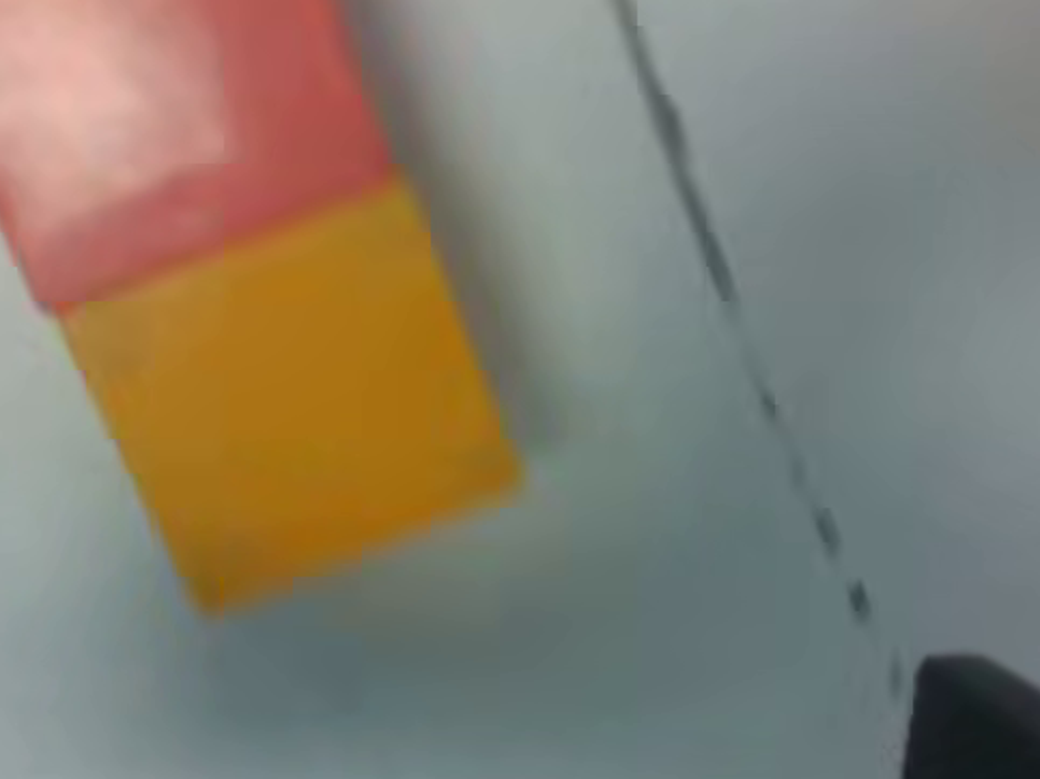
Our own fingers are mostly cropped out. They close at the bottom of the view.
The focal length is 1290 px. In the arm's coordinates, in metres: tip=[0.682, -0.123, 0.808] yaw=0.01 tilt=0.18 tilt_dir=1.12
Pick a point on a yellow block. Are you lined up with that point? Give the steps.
Yellow block: at (291, 392)
Going straight down, the gripper lands at: (354, 540)
Offset right in the image ≈ -0.010 m
Offset up in the image ≈ 0.029 m
Image right, in the arm's axes = (cos(yaw), sin(yaw)) = (cos(0.01), sin(0.01)) = (1.000, 0.010)
Image up, in the arm's axes = (-sin(yaw), cos(yaw)) = (-0.010, 1.000)
Move = offset right × image right + offset up × image up = -0.010 × (1.000, 0.010) + 0.029 × (-0.010, 1.000) = (-0.010, 0.029) m
New position = tip + move = (0.682, -0.123) + (-0.010, 0.029) = (0.672, -0.094) m
Length of the move = √((-0.010)² + 0.029²) = 0.031 m
Lined up (within 0.02 m)? 0.031 ≥ 0.02, so no
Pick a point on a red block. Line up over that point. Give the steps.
Red block: at (115, 130)
Going straight down, the gripper lands at: (354, 540)
Offset right in the image ≈ -0.026 m
Offset up in the image ≈ 0.055 m
Image right, in the arm's axes = (cos(yaw), sin(yaw)) = (cos(0.01), sin(0.01)) = (1.000, 0.010)
Image up, in the arm's axes = (-sin(yaw), cos(yaw)) = (-0.010, 1.000)
Move = offset right × image right + offset up × image up = -0.026 × (1.000, 0.010) + 0.055 × (-0.010, 1.000) = (-0.027, 0.055) m
New position = tip + move = (0.682, -0.123) + (-0.027, 0.055) = (0.655, -0.068) m
Length of the move = √((-0.027)² + 0.055²) = 0.061 m
Lined up before moving (within 0.02 m)? 0.061 ≥ 0.02, so no
